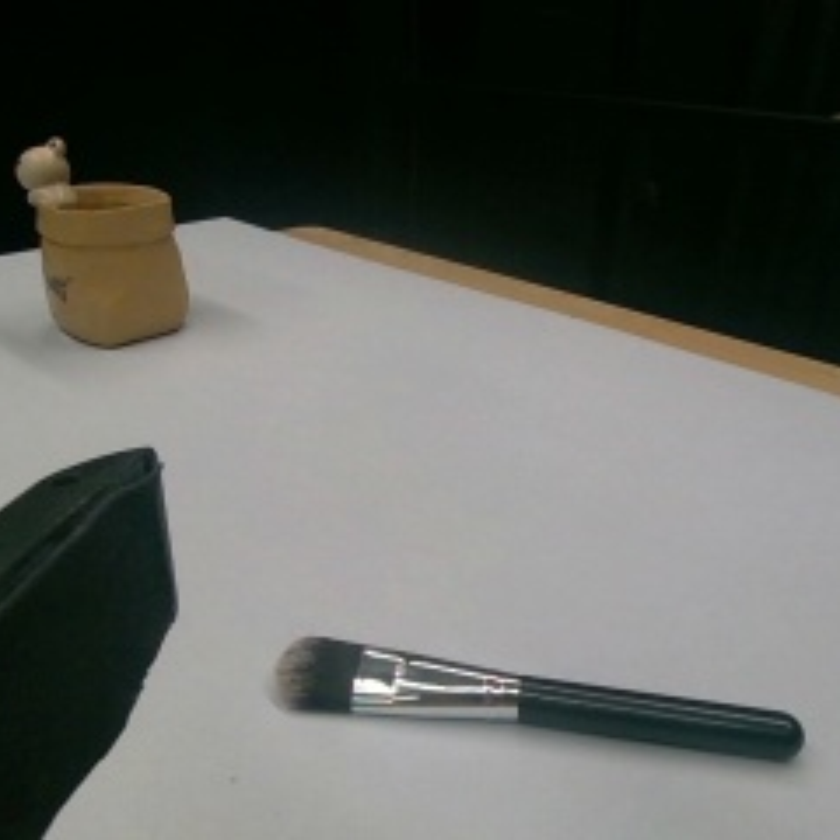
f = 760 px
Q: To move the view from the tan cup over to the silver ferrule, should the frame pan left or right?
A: Right.
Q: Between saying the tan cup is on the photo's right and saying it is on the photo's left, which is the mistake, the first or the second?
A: The first.
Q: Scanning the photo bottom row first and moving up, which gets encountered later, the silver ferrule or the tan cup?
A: The tan cup.
